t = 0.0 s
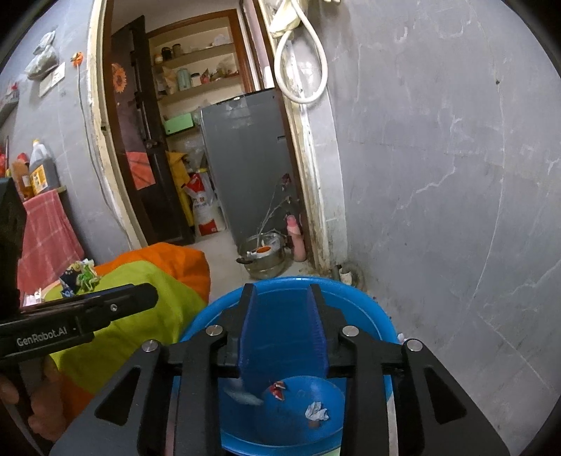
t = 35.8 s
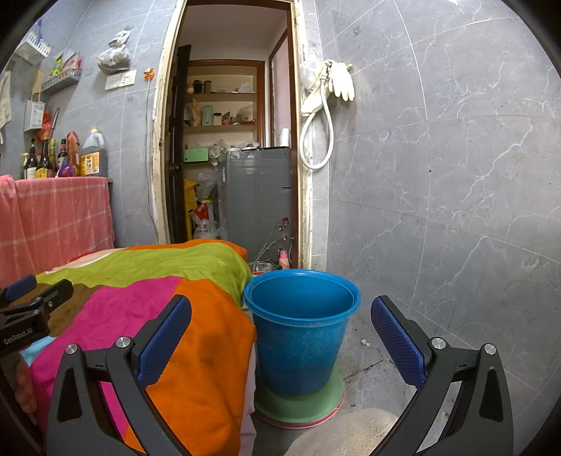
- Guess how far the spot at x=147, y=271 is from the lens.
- ~0.370 m
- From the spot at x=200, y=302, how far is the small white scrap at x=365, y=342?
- ~0.809 m
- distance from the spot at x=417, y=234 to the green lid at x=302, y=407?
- ~0.613 m
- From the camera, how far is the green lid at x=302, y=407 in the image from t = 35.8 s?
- ~0.449 m
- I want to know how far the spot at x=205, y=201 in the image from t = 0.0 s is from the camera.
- ~1.569 m
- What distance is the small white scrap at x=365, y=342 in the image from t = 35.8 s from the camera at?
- ~0.798 m
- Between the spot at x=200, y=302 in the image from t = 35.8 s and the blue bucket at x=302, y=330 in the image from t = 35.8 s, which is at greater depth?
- the blue bucket at x=302, y=330 in the image from t = 35.8 s
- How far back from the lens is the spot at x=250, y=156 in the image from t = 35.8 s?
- ~1.298 m
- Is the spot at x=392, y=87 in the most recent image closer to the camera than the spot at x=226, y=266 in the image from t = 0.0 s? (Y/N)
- Y
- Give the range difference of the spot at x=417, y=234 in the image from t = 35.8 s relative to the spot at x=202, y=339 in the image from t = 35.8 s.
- ~0.352 m
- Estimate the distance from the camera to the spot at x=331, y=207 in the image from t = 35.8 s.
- ~1.074 m
